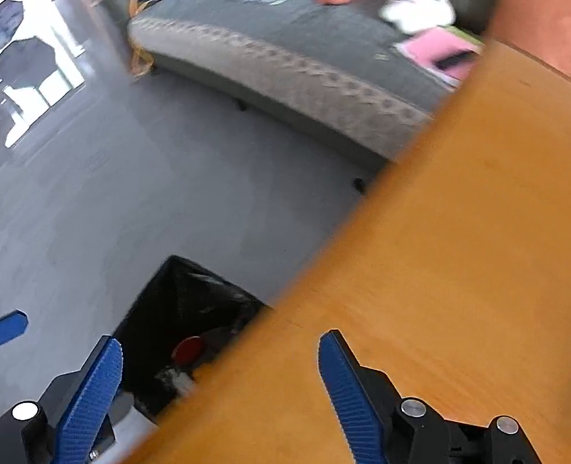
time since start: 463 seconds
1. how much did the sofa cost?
can't tell from the photo
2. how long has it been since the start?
463 seconds
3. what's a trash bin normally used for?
holding rubbish
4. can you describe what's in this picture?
a gripper's blue and black fingers are at the bottom edge, by a blurry orange-brown surface, with an open black container on a grey floor and a long, low grey piece of furniture with things on it behind.
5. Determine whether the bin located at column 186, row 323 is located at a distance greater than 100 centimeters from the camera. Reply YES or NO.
NO
